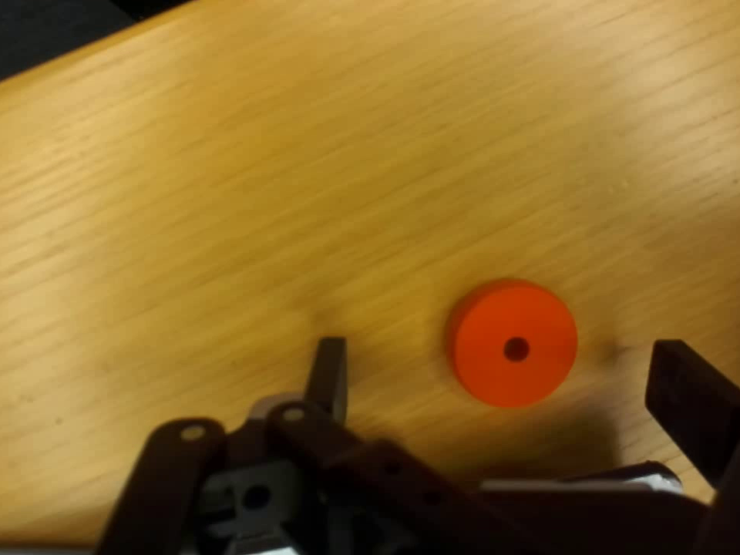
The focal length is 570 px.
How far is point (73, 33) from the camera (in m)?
0.811
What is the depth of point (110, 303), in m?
0.153
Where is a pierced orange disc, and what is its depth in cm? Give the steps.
Pixel: (512, 324)
Opposite edges: (449, 343), (576, 343)
Apparent span = 576 − 449 = 127 px
Actual span ≈ 3.6 cm
Distance from the camera = focal length × actual span ÷ apparent span = 570 × 3.6 ÷ 127 = 16.2 cm
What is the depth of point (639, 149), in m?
0.160
